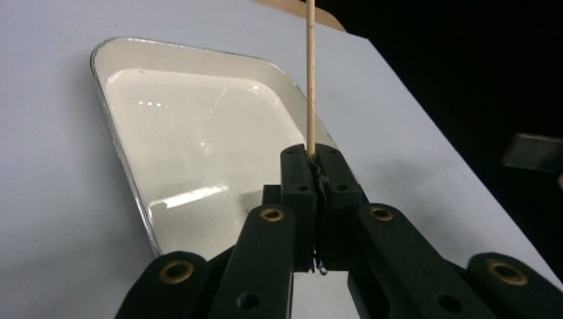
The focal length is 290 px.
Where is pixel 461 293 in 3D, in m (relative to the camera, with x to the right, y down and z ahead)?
(0.030, 0.022, 0.048)

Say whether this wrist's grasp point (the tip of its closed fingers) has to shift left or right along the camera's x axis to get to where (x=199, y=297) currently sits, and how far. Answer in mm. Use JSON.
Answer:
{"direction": "left", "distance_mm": 24}

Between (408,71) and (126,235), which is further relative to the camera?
(408,71)

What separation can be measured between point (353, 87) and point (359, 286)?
327 mm

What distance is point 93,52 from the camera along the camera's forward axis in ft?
0.476

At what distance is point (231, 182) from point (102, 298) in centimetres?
8.3

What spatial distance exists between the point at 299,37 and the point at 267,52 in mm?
86

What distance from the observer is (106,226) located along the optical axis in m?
0.122

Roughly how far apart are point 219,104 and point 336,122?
0.424 feet

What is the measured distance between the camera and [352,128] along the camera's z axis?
301 millimetres

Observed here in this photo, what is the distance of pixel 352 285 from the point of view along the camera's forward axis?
0.252 ft

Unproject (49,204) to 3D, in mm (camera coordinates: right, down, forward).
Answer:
(-93, 18, 115)

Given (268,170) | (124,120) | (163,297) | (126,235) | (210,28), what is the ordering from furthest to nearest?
(210,28), (268,170), (124,120), (126,235), (163,297)

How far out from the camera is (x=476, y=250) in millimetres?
304

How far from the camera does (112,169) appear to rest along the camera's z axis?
0.137m

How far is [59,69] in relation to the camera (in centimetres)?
15.0

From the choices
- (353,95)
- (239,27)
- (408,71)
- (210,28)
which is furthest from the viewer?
(408,71)

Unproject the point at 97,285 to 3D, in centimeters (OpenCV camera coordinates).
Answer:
(-7.0, 4.8, 10.9)

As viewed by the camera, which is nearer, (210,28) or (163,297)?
(163,297)

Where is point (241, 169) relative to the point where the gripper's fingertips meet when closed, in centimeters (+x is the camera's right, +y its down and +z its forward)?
(-3.5, -0.1, 6.7)

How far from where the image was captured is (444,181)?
0.360 meters

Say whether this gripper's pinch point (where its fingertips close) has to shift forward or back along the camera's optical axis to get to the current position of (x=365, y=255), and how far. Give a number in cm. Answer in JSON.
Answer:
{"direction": "back", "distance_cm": 4.8}

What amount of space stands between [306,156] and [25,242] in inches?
4.23

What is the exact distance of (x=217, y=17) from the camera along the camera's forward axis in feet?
0.894

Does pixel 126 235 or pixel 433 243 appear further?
pixel 433 243

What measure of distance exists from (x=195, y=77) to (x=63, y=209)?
0.121m

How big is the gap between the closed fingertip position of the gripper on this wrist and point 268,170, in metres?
0.083
